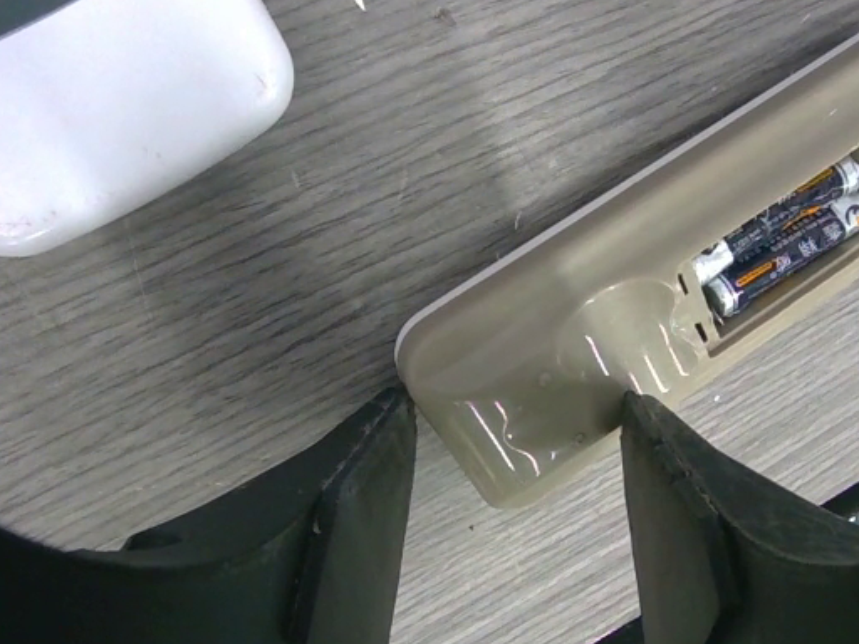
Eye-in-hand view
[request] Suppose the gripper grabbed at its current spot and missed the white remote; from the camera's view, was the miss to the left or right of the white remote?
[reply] right
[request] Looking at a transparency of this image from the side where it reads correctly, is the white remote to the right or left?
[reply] left
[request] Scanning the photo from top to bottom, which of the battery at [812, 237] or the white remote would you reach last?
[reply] the battery
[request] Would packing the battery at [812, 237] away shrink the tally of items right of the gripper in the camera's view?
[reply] yes
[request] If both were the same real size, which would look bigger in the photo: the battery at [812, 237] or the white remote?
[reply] the white remote
